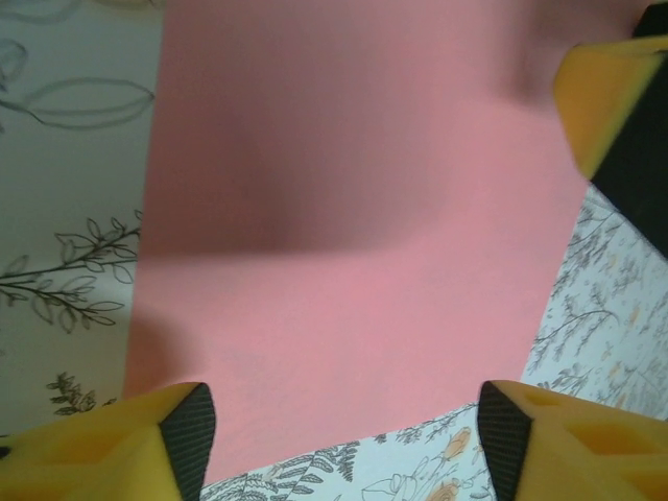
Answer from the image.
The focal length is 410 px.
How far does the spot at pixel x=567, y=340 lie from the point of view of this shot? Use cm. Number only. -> 24
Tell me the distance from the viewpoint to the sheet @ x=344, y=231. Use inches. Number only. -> 5
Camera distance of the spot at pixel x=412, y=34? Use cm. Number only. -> 11
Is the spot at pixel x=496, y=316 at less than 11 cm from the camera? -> no
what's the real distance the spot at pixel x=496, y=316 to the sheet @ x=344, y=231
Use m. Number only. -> 0.10
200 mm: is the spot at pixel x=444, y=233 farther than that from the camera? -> no
